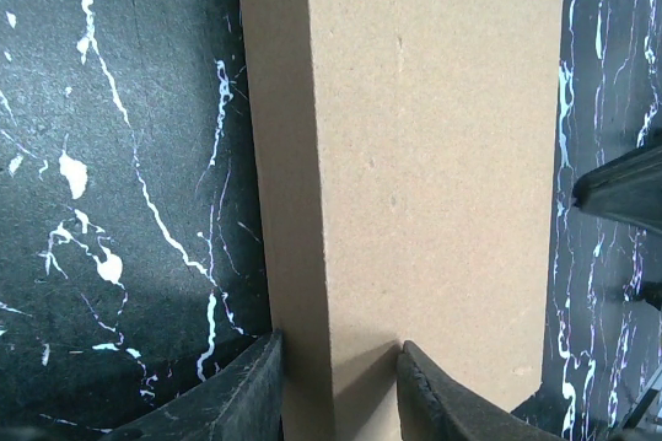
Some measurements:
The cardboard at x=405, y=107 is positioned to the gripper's right.
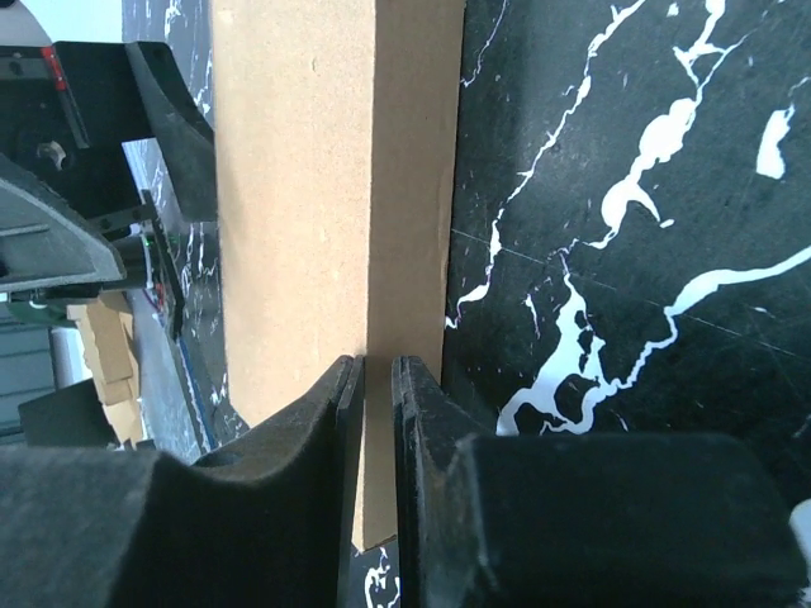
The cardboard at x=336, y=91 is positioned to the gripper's left.
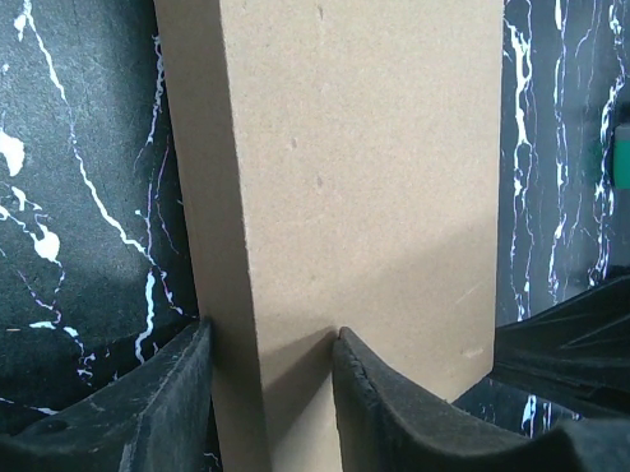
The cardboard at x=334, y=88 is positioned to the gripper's right.
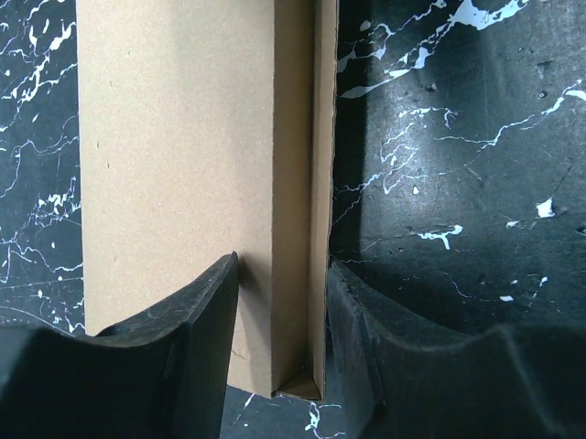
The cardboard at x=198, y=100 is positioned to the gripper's left.
